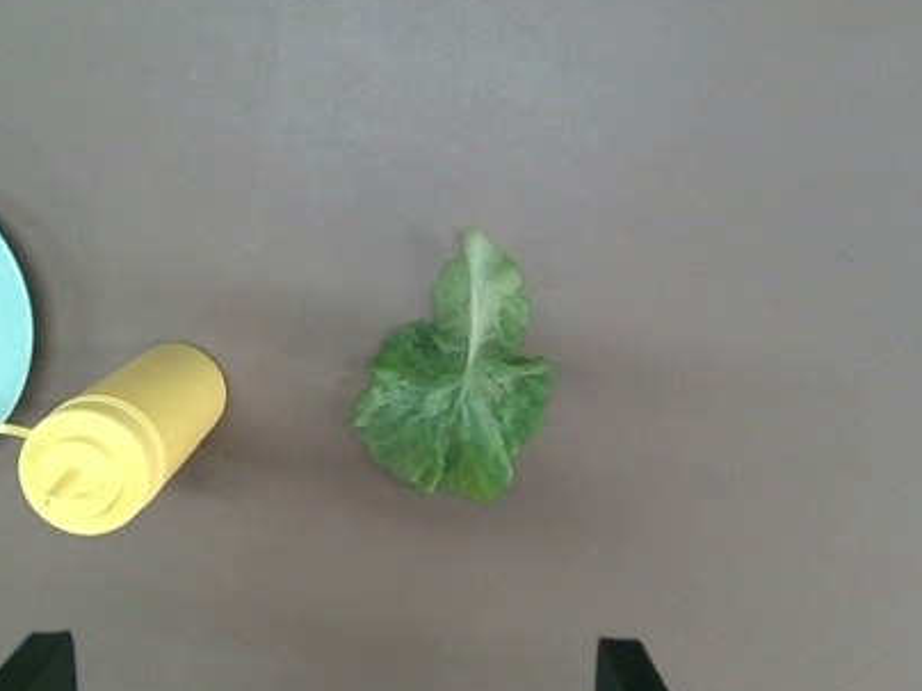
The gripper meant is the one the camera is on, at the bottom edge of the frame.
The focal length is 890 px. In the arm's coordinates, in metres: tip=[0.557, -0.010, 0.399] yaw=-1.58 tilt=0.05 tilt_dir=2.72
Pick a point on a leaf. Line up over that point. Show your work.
Leaf: at (446, 416)
Spot straight below the gripper: (391, 332)
Error right in the image ≈ 0.033 m
Error up in the image ≈ -0.053 m
Image right, in the arm's axes = (cos(yaw), sin(yaw)) = (cos(-1.58), sin(-1.58)) = (-0.009, -1.000)
Image up, in the arm's axes = (-sin(yaw), cos(yaw)) = (1.000, -0.009)
Move = error right · image right + error up · image up = 0.033 · (-0.009, -1.000) + (-0.053) · (1.000, -0.009) = (-0.053, -0.033) m
New position = tip + move = (0.557, -0.010) + (-0.053, -0.033) = (0.504, -0.043) m
Length of the move = √((-0.053)² + (-0.033)²) = 0.062 m
Lined up already (within 0.02 m)? 0.062 ≥ 0.02, so no
